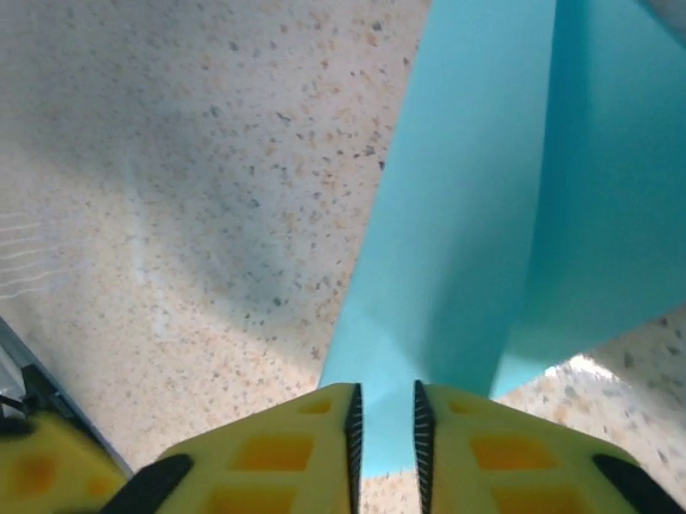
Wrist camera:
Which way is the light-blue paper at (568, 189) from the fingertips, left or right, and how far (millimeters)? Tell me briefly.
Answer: About 37mm right.
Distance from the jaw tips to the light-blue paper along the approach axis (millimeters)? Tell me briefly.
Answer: 21mm ahead.
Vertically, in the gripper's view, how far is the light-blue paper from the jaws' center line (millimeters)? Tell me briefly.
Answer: It's 38mm up.
